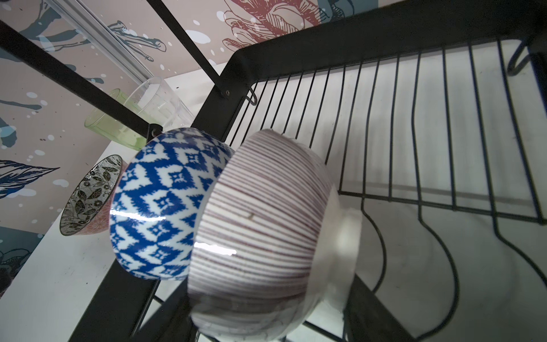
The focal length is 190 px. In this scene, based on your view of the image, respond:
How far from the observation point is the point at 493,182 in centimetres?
13.2

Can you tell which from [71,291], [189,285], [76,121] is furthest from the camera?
[76,121]

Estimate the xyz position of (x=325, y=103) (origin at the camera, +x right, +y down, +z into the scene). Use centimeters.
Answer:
(6.1, -7.0, 22.2)

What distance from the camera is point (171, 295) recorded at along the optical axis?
70 mm

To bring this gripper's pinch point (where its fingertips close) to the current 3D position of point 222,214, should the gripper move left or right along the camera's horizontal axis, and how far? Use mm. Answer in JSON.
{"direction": "left", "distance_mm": 19}

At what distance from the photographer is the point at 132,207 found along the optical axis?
0.365 ft

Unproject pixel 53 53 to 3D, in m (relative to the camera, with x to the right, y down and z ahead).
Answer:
(-0.514, -0.252, 0.450)

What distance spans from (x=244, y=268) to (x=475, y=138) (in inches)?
7.49

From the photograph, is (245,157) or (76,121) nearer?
(245,157)

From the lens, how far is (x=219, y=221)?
74 millimetres

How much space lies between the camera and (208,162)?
0.427 ft

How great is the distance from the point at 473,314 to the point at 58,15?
32.34 inches

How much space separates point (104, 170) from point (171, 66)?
1.154 feet

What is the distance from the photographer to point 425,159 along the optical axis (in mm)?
150

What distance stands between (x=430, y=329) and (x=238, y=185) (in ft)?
0.469

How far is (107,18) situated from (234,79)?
480 mm

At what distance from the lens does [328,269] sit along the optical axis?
85mm

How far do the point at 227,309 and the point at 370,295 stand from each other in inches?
2.09

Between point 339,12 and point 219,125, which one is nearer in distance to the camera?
point 219,125

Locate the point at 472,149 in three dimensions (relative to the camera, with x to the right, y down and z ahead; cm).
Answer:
(15.0, -1.3, 14.4)

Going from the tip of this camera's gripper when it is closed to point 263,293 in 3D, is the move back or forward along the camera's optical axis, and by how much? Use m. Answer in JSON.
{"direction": "back", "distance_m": 0.020}

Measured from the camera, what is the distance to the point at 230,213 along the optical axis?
0.075 metres

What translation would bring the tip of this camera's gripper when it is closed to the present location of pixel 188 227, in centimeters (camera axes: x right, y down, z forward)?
(-5.0, -1.7, 2.2)

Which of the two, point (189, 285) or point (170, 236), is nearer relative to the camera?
point (189, 285)

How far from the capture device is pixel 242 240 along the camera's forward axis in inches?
2.90

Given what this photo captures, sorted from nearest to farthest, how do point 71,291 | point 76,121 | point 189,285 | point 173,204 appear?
point 189,285 < point 173,204 < point 71,291 < point 76,121

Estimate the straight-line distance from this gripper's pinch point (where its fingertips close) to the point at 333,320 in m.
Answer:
0.078
